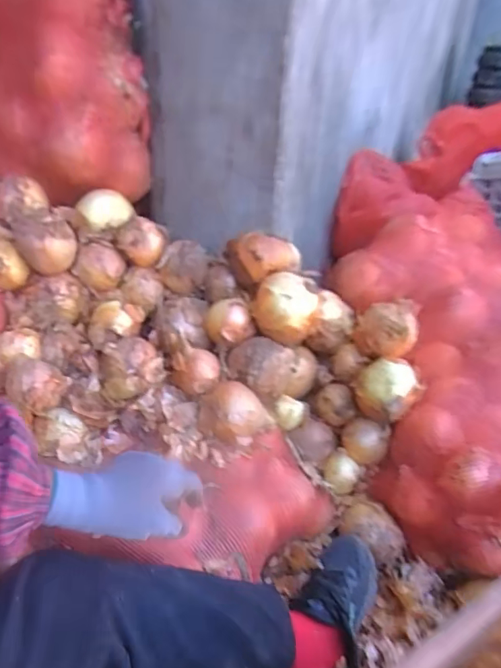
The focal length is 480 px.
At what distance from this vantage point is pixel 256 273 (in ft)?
2.584

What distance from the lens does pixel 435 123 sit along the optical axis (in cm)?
176.4

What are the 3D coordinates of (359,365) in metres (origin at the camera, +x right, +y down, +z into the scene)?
(0.167, 0.068, 0.811)

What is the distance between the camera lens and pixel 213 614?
1.486 feet

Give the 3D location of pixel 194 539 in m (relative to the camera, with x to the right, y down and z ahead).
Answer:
(-0.071, 0.266, 0.567)

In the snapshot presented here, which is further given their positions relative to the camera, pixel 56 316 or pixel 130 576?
pixel 56 316

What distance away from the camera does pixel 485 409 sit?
738 mm

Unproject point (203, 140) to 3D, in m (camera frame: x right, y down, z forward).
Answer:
(-0.084, -0.273, 0.880)

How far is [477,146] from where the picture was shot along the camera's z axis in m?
1.305

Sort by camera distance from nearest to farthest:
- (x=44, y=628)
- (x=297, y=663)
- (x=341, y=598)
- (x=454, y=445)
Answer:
(x=44, y=628)
(x=297, y=663)
(x=341, y=598)
(x=454, y=445)

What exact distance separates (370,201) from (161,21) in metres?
0.523

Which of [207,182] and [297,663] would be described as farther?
[207,182]

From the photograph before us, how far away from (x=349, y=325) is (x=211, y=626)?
54.1 cm

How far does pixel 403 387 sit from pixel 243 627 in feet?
1.386

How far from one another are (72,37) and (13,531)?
0.743m

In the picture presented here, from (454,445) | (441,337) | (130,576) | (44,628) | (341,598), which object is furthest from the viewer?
(441,337)

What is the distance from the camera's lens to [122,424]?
27.22 inches

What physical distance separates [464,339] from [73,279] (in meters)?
0.632

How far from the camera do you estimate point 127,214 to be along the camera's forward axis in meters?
0.861

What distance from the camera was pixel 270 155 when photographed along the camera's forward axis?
0.857 metres

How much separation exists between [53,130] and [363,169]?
715mm

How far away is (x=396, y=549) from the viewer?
2.332 ft

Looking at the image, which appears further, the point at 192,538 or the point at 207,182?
the point at 207,182
